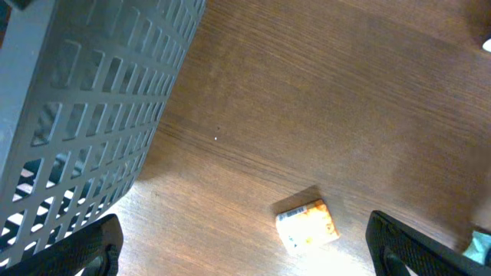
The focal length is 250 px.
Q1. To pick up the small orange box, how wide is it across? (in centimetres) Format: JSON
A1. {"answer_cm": 8.0}

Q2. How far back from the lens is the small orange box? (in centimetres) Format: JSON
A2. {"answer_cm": 34.9}

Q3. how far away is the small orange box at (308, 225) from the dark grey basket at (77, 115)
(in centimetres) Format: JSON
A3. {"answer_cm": 30.5}

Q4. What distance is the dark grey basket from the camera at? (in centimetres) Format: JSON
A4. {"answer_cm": 16.4}

